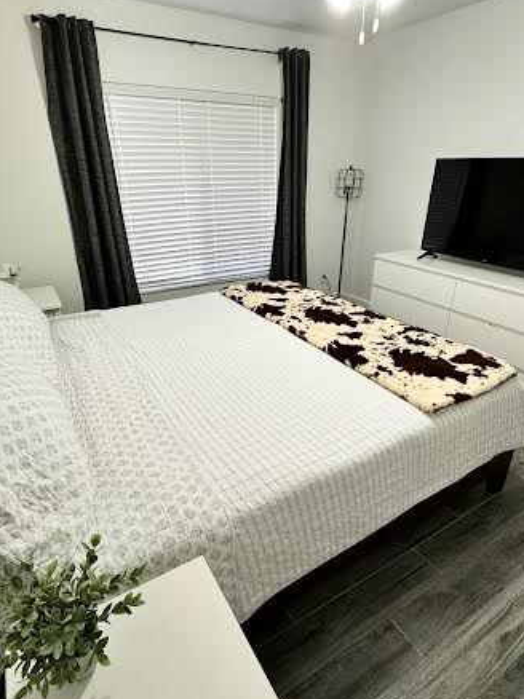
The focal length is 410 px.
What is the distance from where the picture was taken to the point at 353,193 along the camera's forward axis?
3.96 metres

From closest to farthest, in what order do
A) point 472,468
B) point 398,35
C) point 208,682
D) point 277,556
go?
point 208,682, point 277,556, point 472,468, point 398,35

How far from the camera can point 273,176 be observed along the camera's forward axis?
354cm

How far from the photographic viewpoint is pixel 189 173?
3201mm

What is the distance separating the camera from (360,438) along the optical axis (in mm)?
1345

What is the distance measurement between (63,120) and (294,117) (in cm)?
170

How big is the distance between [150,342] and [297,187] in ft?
7.08

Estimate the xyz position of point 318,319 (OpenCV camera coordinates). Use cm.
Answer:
(32, -16, 228)

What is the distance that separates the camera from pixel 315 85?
349 centimetres

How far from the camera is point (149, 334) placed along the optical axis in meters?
2.16

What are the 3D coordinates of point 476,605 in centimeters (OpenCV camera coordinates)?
(76, 90, 140)

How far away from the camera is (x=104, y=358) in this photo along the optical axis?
6.21ft

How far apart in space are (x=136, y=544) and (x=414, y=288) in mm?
2723

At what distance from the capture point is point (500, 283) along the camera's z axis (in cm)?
256

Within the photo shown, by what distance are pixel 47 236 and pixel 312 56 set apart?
2527 mm

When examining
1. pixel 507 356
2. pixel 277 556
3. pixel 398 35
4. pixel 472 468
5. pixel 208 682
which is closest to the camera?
pixel 208 682

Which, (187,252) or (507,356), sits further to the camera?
(187,252)

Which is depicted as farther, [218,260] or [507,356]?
[218,260]

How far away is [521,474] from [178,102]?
321 centimetres

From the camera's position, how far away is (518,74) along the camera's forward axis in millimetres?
2657

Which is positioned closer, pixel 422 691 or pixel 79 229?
pixel 422 691

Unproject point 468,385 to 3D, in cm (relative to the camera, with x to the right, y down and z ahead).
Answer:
(81, 14, 158)

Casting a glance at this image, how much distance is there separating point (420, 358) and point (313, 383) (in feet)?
1.70
